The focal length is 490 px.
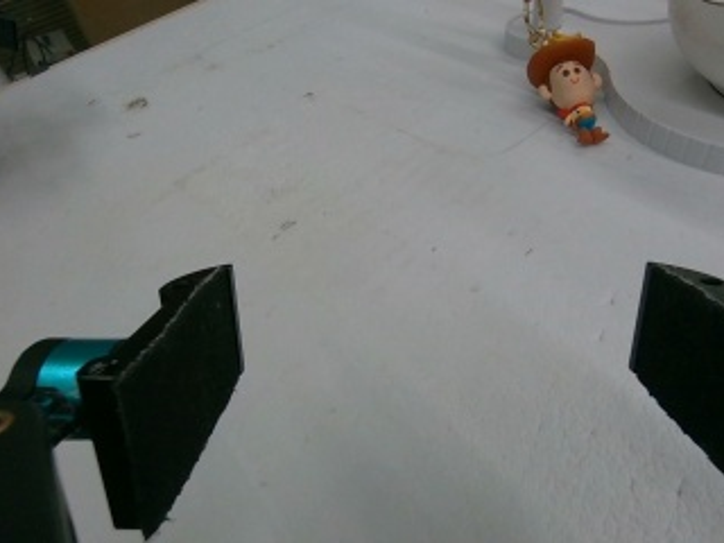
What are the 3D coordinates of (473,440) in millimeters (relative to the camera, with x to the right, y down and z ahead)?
(39, 59, 169)

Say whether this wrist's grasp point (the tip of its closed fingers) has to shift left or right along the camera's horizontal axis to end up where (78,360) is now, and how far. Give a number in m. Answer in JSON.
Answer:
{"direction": "left", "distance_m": 0.056}

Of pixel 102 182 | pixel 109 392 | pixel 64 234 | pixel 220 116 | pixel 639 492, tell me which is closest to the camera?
pixel 109 392

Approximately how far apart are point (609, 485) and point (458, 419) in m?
0.052

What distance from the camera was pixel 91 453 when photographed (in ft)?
0.649

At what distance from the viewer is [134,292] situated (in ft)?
0.839

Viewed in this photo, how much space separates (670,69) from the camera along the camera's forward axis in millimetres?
279

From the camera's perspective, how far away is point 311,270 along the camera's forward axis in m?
0.241

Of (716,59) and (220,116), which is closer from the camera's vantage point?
(716,59)

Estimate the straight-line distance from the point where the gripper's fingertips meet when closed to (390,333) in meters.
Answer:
0.097

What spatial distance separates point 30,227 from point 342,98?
22.1 cm

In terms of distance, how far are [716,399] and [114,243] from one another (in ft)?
0.965

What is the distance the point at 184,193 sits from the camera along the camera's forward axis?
310mm

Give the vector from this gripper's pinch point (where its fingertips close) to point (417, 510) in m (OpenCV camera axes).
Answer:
(0.004, 0.071, 0.046)

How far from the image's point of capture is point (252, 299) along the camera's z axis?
23.6 centimetres

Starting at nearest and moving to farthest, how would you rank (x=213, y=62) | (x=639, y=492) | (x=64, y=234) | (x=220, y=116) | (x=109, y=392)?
(x=109, y=392) < (x=639, y=492) < (x=64, y=234) < (x=220, y=116) < (x=213, y=62)

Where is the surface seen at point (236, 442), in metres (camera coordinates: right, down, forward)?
(-0.047, 0.065, 0.188)

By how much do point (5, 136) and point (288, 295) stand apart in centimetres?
35.2

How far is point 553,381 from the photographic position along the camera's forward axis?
0.584 feet

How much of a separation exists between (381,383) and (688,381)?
0.121 meters

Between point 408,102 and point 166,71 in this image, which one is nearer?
point 408,102

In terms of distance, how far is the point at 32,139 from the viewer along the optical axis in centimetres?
41.3

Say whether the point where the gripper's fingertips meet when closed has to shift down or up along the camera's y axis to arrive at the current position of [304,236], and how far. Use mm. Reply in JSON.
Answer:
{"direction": "up", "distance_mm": 25}

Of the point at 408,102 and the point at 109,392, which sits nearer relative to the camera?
the point at 109,392

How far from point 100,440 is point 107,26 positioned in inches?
79.92

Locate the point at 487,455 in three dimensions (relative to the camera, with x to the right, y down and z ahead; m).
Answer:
(0.043, 0.063, 0.165)

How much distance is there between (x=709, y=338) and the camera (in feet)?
0.258
